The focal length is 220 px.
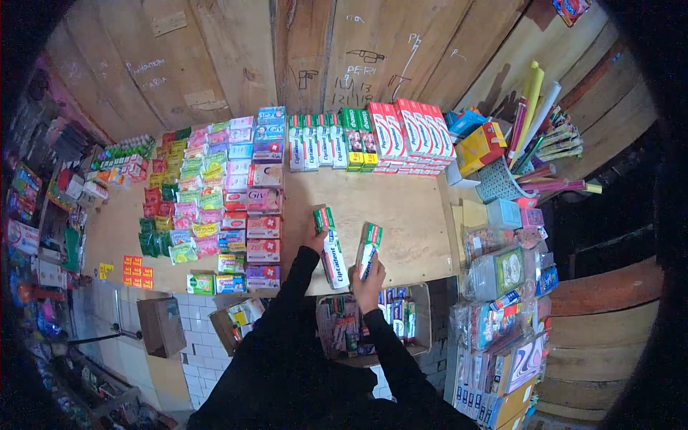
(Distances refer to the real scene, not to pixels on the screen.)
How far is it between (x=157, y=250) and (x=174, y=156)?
0.34 metres

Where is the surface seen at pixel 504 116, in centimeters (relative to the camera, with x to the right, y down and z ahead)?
(82.1, -47.5, 74.7)

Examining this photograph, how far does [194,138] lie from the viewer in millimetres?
647

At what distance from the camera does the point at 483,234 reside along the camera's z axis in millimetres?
687

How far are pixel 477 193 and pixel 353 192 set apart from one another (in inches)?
21.46

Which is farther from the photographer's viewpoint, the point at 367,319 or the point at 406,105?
the point at 406,105

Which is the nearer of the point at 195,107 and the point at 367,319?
the point at 367,319

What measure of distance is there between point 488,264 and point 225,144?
0.97 metres

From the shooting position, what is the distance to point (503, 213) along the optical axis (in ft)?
2.19

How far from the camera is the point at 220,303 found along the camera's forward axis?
4.020 ft

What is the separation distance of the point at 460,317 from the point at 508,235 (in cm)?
43.4

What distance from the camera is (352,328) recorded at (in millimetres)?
726

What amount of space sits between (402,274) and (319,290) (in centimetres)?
26.7

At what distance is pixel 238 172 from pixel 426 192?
2.132 ft

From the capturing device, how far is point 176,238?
1.826 ft

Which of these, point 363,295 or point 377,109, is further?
point 377,109

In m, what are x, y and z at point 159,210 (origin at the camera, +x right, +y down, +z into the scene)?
(-0.592, -0.015, 0.565)

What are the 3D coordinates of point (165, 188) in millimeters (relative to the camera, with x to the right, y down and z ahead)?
(-590, -90, 590)

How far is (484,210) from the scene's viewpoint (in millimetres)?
747

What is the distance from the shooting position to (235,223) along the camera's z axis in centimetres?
58.9

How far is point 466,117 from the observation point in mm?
645
